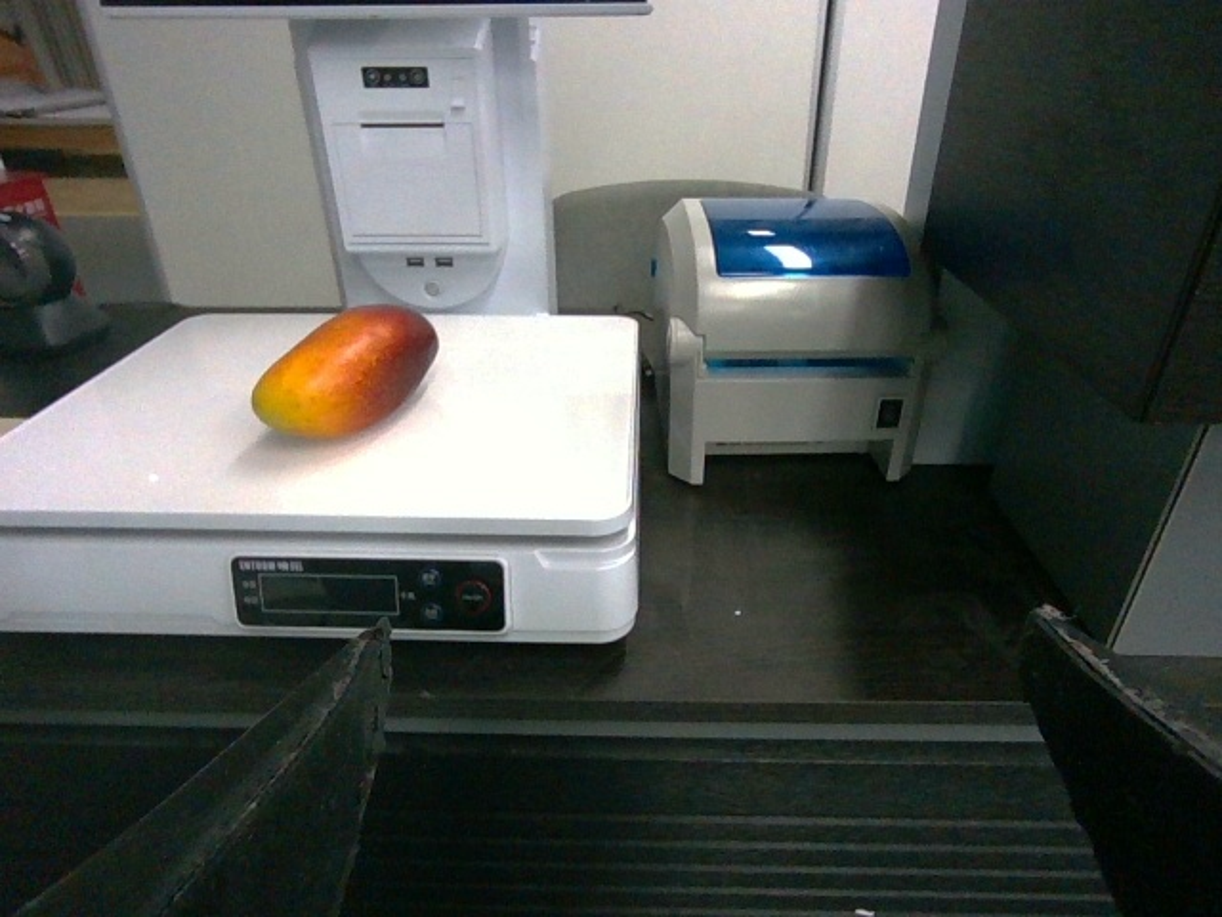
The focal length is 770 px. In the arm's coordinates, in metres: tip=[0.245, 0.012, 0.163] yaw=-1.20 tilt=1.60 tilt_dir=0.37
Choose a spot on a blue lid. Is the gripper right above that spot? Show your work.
Blue lid: pixel (766, 237)
Where the gripper would land: below the picture
Offset right in the picture ≈ 0.076 m
Offset up in the picture ≈ 0.433 m
Picture right, in the arm's axes = (cos(yaw), sin(yaw)) = (cos(-1.20), sin(-1.20)) = (0.362, -0.932)
Picture up, in the arm's axes = (-sin(yaw), cos(yaw)) = (0.932, 0.362)
Move = offset right · picture right + offset up · picture up = 0.076 · (0.362, -0.932) + 0.433 · (0.932, 0.362) = (0.431, 0.086) m
Goal = tip + move = (0.245, 0.012) + (0.431, 0.086) = (0.676, 0.098) m
Length of the move = √(0.431² + 0.086²) = 0.439 m
Lined up (within 0.02 m)? 0.439 ≥ 0.02, so no
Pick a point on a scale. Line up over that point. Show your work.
Scale: pixel (302, 558)
Where the gripper would land: below the picture
Offset right in the picture ≈ -0.163 m
Offset up in the picture ≈ 0.217 m
Picture right, in the arm's axes = (cos(yaw), sin(yaw)) = (cos(-1.20), sin(-1.20)) = (0.362, -0.932)
Picture up, in the arm's axes = (-sin(yaw), cos(yaw)) = (0.932, 0.362)
Move = offset right · picture right + offset up · picture up = -0.163 · (0.362, -0.932) + 0.217 · (0.932, 0.362) = (0.143, 0.230) m
Goal = tip + move = (0.245, 0.012) + (0.143, 0.230) = (0.388, 0.242) m
Length of the move = √(0.143² + 0.230²) = 0.271 m
Lined up already (within 0.02 m)? 0.271 ≥ 0.02, so no
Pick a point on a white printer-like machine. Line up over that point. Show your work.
White printer-like machine: pixel (787, 344)
Where the gripper would land: below the picture
Offset right in the picture ≈ 0.089 m
Offset up in the picture ≈ 0.395 m
Picture right, in the arm's axes = (cos(yaw), sin(yaw)) = (cos(-1.20), sin(-1.20)) = (0.362, -0.932)
Picture up, in the arm's axes = (-sin(yaw), cos(yaw)) = (0.932, 0.362)
Move = offset right · picture right + offset up · picture up = 0.089 · (0.362, -0.932) + 0.395 · (0.932, 0.362) = (0.400, 0.060) m
Goal = tip + move = (0.245, 0.012) + (0.400, 0.060) = (0.645, 0.072) m
Length of the move = √(0.400² + 0.060²) = 0.404 m
Lined up already (within 0.02 m)? 0.404 ≥ 0.02, so no
